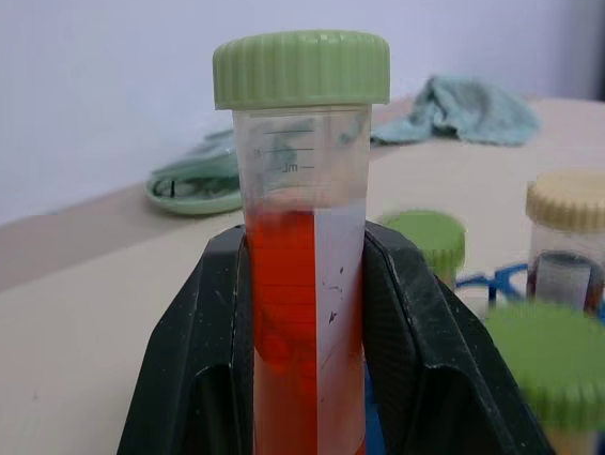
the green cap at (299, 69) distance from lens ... 6.8 cm
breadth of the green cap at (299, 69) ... 1.2 cm
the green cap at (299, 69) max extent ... 3.1 cm
